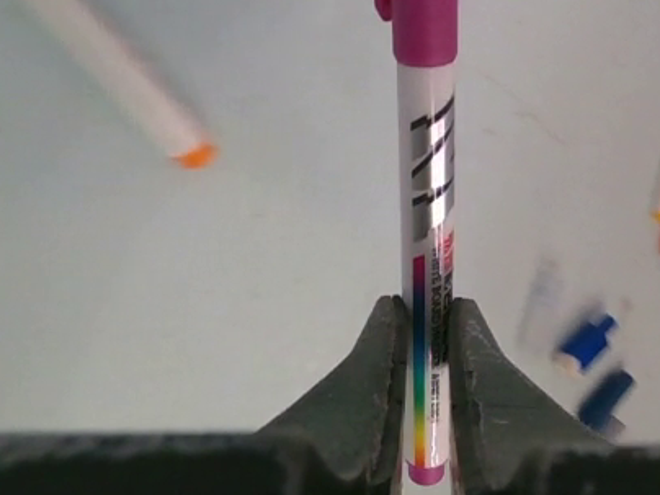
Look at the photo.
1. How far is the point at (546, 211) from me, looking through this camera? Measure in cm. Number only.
30.7
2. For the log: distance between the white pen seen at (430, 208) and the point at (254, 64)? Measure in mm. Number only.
115
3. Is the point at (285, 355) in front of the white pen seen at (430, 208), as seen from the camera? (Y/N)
N
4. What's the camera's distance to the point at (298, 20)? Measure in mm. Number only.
224
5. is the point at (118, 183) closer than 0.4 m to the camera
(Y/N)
Y
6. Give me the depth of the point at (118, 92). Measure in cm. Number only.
19.2
